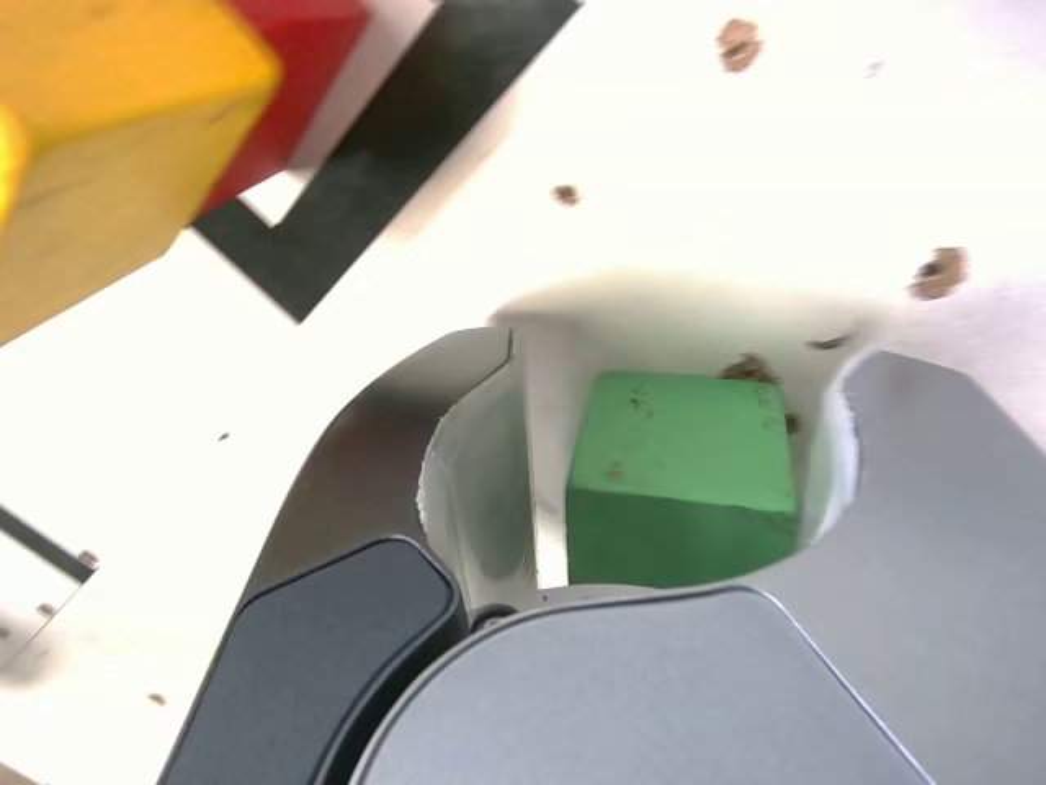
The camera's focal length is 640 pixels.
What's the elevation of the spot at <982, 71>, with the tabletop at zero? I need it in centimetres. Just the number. 0.0
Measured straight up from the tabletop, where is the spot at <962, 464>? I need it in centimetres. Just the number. 5.8
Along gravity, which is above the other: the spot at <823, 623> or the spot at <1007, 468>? spot at <823, 623>
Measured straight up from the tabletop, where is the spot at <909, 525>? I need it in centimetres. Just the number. 6.9
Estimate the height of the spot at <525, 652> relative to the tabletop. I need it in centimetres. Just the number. 9.1
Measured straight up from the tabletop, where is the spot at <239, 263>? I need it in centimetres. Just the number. 0.0
